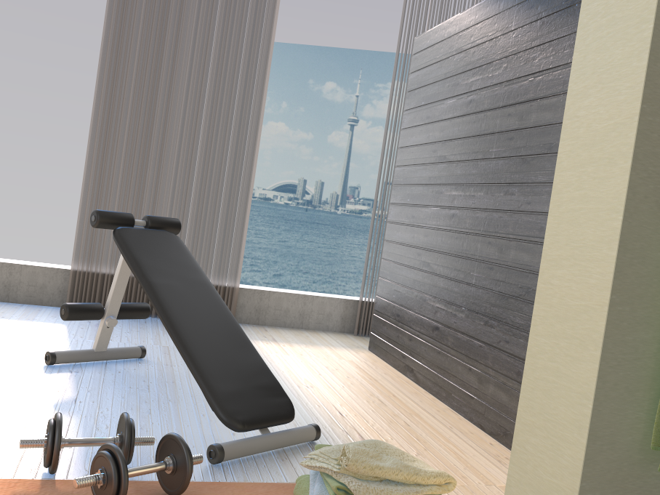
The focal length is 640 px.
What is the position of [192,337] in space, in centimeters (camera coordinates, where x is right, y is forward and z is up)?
(-53, 249, -35)

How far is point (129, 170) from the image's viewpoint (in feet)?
14.1

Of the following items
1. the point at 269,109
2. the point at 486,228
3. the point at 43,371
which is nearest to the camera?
the point at 43,371

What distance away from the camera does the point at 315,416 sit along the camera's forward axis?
2.82m

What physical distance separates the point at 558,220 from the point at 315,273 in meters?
33.5

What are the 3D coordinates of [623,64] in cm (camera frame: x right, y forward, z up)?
(50, 108, 31)

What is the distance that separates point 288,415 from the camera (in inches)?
94.9

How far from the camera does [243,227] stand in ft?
15.0

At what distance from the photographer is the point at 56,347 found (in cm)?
333

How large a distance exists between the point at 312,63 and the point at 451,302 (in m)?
32.9

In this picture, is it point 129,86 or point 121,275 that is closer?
point 121,275

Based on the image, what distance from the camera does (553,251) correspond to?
1198 mm

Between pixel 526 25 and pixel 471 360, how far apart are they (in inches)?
63.8

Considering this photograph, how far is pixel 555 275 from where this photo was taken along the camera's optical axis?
1.18 metres

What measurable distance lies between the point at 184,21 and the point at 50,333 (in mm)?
2209

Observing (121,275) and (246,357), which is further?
(121,275)

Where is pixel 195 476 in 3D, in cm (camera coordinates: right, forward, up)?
(-42, 204, -72)

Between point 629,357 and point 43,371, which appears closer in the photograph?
point 629,357

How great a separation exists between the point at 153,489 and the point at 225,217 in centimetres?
279

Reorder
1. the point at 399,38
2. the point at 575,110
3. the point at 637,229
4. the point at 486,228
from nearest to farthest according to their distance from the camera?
the point at 637,229 → the point at 575,110 → the point at 486,228 → the point at 399,38

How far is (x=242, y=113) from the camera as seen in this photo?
4.53 meters

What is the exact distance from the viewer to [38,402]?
2497mm

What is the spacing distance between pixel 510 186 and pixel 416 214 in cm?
101
